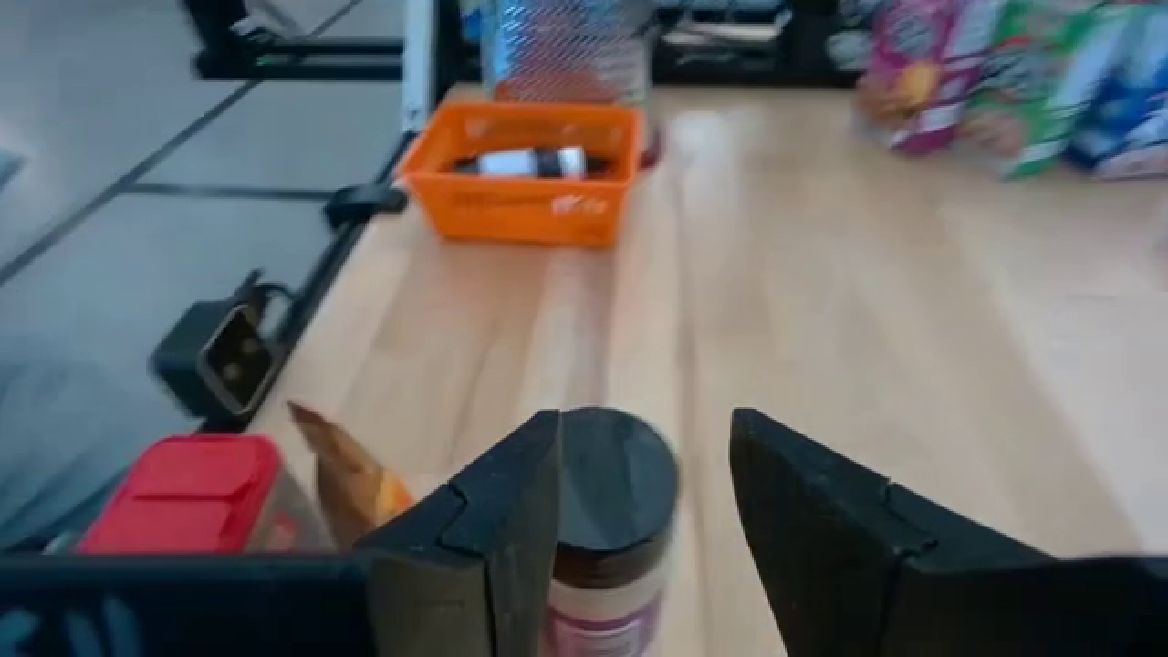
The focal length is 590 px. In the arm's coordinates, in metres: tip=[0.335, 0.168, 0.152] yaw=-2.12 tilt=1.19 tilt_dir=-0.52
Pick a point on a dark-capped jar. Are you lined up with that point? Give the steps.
Dark-capped jar: at (608, 511)
Spot straight below the gripper: (645, 557)
Gap right in the picture ≈ -0.008 m
Gap up in the picture ≈ 0.010 m
Picture right, in the arm's axes = (cos(yaw), sin(yaw)) = (cos(-2.12), sin(-2.12)) = (-0.522, -0.853)
Picture up, in the arm's axes = (-sin(yaw), cos(yaw)) = (0.853, -0.522)
Move = gap right · picture right + gap up · picture up = -0.008 · (-0.522, -0.853) + 0.010 · (0.853, -0.522) = (0.013, 0.002) m
Goal = tip + move = (0.335, 0.168) + (0.013, 0.002) = (0.348, 0.170) m
Distance to move = √(0.013² + 0.002²) = 0.013 m
Lined up (within 0.02 m)? 0.013 < 0.02, so yes
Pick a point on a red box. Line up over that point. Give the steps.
Red box: at (183, 490)
Spot straight below the gripper: (645, 557)
Gap right in the picture ≈ -0.145 m
Gap up in the picture ≈ 0.036 m
Picture right, in the arm's axes = (cos(yaw), sin(yaw)) = (cos(-2.12), sin(-2.12)) = (-0.522, -0.853)
Picture up, in the arm's axes = (-sin(yaw), cos(yaw)) = (0.853, -0.522)
Move = gap right · picture right + gap up · picture up = -0.145 · (-0.522, -0.853) + 0.036 · (0.853, -0.522) = (0.106, 0.105) m
Goal = tip + move = (0.335, 0.168) + (0.106, 0.105) = (0.441, 0.273) m
Distance to move = √(0.106² + 0.105²) = 0.149 m
Already lined up (within 0.02 m)? 0.149 ≥ 0.02, so no
